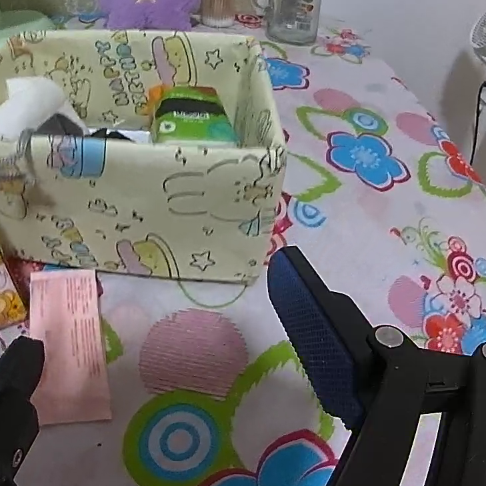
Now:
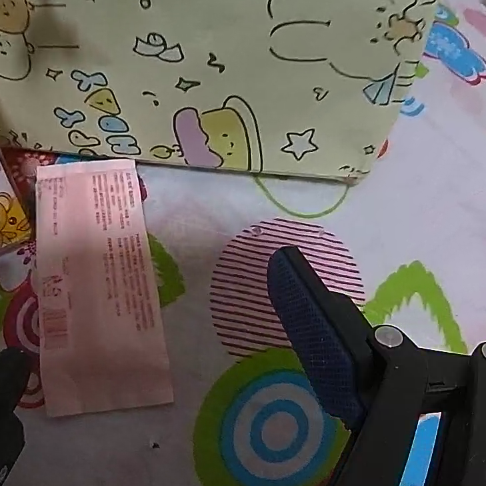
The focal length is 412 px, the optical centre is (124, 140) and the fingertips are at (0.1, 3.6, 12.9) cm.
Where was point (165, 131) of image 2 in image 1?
[111, 252]
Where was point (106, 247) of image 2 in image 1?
[73, 324]
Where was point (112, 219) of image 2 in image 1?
[77, 307]
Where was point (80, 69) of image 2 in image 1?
[56, 215]
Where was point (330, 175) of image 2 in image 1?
[229, 279]
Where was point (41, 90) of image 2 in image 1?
[32, 226]
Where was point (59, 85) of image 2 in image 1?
[44, 224]
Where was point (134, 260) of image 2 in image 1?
[90, 333]
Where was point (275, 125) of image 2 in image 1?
[183, 250]
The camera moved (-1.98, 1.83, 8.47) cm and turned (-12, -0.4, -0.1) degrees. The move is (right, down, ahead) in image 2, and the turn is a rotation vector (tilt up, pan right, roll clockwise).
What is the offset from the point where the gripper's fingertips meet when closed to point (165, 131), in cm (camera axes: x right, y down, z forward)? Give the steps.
In image 1: (111, 252)
Lens distortion: small
With the camera's turn undone = (111, 252) rotated by (12, 0.4, 0.1) degrees = (114, 163)
Shift in x = 114 − 165 = -51 px
Pixels from centre = 114 − 124 = -10 px
Depth = (focal length × move right − pixels from centre × move ahead) ÷ shift = (412 × (-1.98) − (-10) × 8.47) ÷ (-51) = (-815.76 − (-84.7)) ÷ (-51) = -731.06 ÷ (-51) = 14.3 cm
Right of the camera = (x − centre x) × depth ÷ focal length = (165 − 124) × 14.3 ÷ 412 = 1.4 cm
Down from the camera = (y − centre y) × depth ÷ focal length = (131 − 140) × 14.3 ÷ 412 = -0.3 cm
Offset = (right, down, depth) − fingertips = (1.4, -0.3, 14.3) − (0.1, 3.6, 12.9) = (1.3, -3.9, 1.4) cm
Between the fingers? no
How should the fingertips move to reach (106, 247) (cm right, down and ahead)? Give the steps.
In image 1: (73, 324)
Lens distortion: too large to triangulate
Estimated depth ≈ 13.5 cm
Right of the camera = (x − centre x) × depth ÷ focal length = (106 − 124) × 13.5 ÷ 412 = -0.6 cm
Down from the camera = (y − centre y) × depth ÷ focal length = (247 − 140) × 13.5 ÷ 412 = 3.5 cm
Offset = (right, down, depth) − fingertips = (-0.6, 3.5, 13.5) − (0.1, 3.6, 12.9) = (-0.7, -0.1, 0.6) cm
Between the fingers? maybe
